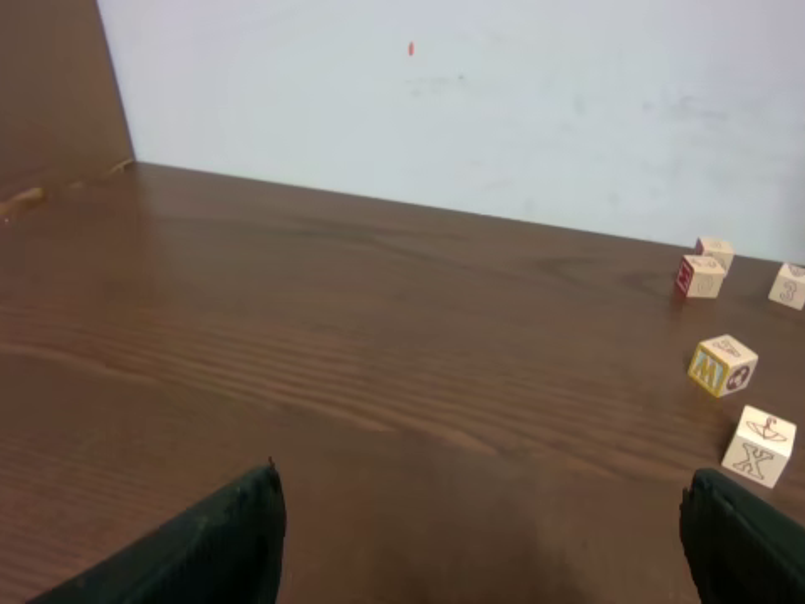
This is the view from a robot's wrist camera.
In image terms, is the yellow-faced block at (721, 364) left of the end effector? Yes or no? No
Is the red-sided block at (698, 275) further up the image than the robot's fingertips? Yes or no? Yes
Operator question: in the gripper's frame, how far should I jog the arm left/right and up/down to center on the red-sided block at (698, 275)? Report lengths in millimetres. 190 millimetres to the right / 120 millimetres down
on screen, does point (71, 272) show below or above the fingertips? Above
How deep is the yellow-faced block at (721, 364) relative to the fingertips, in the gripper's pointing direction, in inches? 9.7 inches
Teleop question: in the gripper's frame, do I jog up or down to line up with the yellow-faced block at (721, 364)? Down
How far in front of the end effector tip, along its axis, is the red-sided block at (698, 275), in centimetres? 37.7 centimetres
